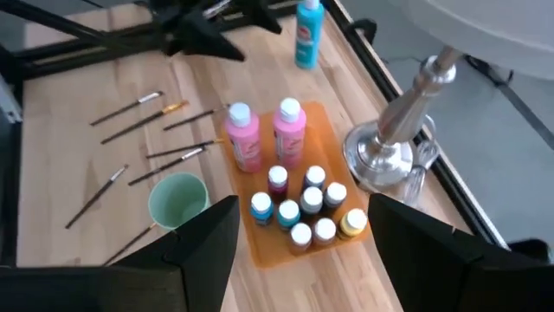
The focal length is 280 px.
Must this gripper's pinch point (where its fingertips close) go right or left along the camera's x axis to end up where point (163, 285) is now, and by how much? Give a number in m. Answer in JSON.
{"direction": "left", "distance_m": 0.032}

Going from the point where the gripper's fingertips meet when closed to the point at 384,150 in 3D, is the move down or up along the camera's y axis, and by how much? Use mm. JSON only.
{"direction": "up", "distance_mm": 29}

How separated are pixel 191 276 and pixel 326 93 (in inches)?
22.82

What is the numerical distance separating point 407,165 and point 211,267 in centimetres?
48.0

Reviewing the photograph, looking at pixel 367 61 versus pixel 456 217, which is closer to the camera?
pixel 456 217

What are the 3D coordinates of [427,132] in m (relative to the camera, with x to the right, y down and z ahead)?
(0.280, -0.048, 0.545)

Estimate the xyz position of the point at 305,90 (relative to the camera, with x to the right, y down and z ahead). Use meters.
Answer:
(0.047, -0.143, 0.608)

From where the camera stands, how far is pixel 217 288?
0.263 feet

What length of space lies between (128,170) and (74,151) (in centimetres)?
12.1

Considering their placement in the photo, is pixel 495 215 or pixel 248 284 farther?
pixel 495 215

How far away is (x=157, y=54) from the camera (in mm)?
651

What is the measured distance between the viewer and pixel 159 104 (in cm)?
58.8

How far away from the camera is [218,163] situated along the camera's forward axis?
531mm

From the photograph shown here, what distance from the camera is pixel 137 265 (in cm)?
5.7

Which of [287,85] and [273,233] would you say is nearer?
[273,233]

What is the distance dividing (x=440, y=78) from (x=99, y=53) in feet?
2.27

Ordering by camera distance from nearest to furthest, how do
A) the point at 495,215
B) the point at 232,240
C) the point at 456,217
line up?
the point at 232,240 → the point at 456,217 → the point at 495,215

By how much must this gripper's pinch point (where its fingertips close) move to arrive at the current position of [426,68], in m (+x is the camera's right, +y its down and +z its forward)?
(0.154, -0.120, 0.211)

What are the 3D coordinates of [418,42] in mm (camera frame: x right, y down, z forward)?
(906, -767, 1870)

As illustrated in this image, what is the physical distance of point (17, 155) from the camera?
53.3 centimetres

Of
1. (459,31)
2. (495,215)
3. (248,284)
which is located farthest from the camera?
(495,215)

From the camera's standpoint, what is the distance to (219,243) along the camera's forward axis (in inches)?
3.15

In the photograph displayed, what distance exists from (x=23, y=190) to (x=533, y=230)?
1872 millimetres

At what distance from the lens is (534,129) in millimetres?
1570

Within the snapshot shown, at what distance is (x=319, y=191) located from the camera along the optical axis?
15.74 inches

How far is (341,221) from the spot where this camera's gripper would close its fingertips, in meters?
0.32

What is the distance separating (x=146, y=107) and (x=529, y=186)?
5.812 ft
